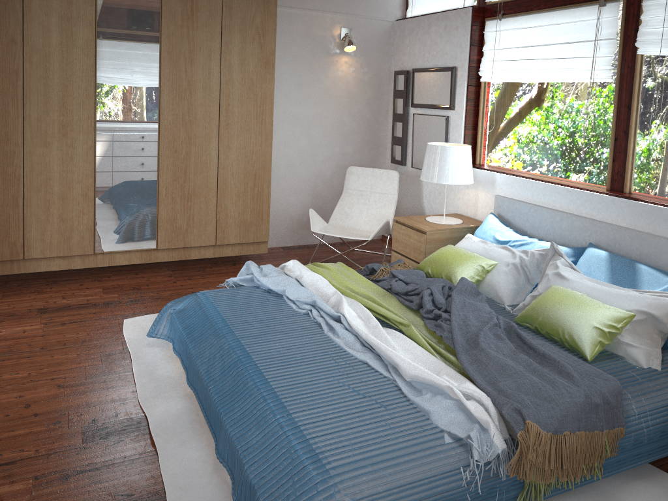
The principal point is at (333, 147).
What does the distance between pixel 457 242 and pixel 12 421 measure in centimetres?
290

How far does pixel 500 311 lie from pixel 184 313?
1.71m

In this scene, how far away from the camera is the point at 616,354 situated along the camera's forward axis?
2581 mm

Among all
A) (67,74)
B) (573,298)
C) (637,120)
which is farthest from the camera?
(67,74)

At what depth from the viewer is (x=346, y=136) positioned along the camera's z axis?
5518 mm

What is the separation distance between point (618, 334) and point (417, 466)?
132 centimetres

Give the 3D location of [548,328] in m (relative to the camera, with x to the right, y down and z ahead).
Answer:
(1.02, 0.86, 2.71)

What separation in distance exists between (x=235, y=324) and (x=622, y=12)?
288cm

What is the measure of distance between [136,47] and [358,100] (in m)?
2.23

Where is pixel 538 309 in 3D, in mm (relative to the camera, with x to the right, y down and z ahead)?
(1007, 799, 2803)

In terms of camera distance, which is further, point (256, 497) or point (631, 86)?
point (631, 86)

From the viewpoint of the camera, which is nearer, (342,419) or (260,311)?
(342,419)

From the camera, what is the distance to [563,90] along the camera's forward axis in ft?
12.8

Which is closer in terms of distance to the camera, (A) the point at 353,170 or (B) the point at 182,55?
(B) the point at 182,55

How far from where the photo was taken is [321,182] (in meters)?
5.45

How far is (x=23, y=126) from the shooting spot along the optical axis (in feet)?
12.5

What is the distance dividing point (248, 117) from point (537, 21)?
2.26 m

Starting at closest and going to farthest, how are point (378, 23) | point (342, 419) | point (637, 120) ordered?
point (342, 419) < point (637, 120) < point (378, 23)

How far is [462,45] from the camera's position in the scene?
466 cm

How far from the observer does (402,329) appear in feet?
8.78

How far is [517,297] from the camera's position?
3.25m

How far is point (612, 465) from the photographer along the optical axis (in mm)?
2093

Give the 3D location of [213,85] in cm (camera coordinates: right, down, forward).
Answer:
(-91, -47, 432)
